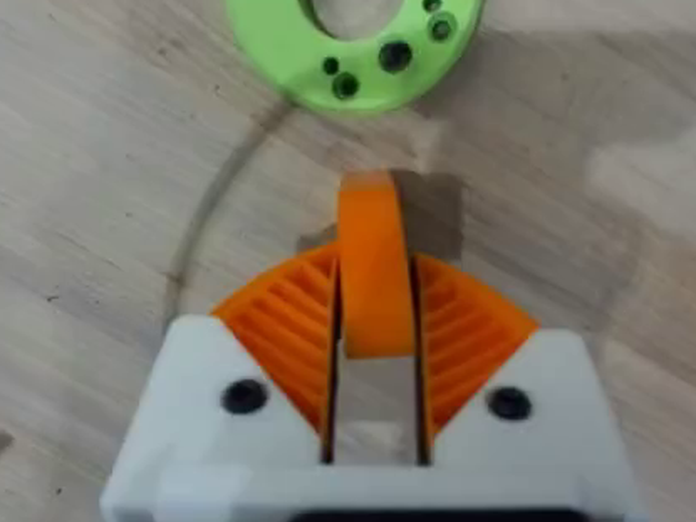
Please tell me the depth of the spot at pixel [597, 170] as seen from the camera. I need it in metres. 0.229 m
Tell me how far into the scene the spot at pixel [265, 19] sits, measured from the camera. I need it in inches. 8.2 in
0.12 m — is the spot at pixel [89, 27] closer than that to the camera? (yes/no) no
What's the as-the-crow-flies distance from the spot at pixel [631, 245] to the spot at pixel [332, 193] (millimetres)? 118 mm
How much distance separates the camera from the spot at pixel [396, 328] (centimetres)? 16.9 cm
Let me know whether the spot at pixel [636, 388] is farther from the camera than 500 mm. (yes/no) no
